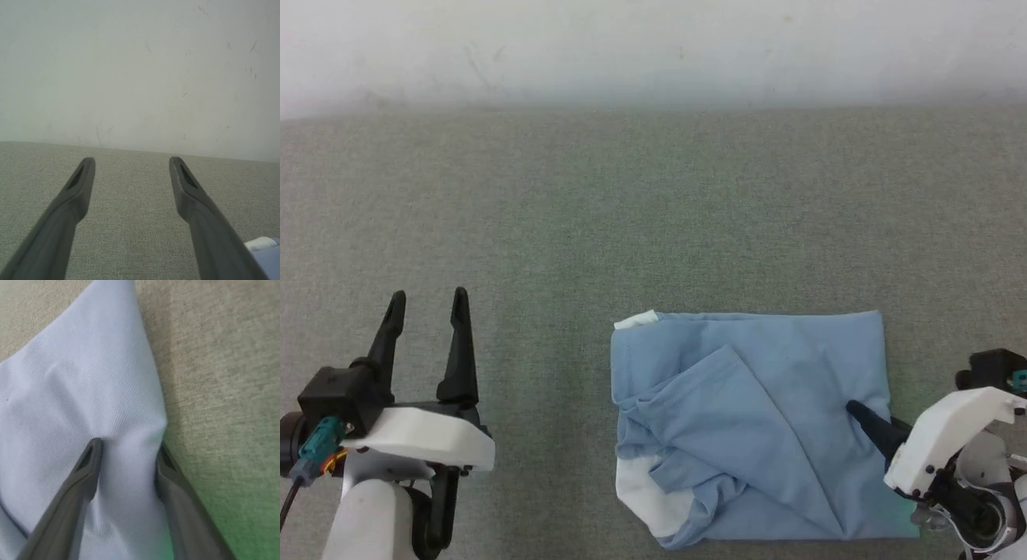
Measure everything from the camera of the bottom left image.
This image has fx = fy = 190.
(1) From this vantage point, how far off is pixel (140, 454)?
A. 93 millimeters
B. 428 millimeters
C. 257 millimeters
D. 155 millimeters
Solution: A.
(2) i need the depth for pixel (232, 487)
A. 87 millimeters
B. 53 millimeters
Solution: A.
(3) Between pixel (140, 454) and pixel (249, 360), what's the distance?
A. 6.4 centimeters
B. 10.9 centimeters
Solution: A.
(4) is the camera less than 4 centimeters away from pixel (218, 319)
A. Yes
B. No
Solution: B.
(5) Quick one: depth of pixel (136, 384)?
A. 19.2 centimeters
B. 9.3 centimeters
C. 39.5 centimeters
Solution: B.
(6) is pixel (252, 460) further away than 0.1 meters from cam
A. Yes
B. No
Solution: B.
